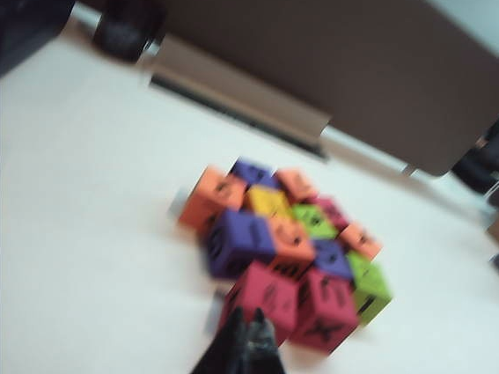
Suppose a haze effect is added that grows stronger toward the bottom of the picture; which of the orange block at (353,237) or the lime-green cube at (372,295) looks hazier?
the lime-green cube
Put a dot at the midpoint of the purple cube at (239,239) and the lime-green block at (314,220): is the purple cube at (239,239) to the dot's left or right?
left
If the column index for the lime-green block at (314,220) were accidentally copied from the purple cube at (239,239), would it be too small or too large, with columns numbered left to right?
too small
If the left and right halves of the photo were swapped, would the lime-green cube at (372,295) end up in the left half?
yes
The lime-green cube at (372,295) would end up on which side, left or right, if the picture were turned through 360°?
right
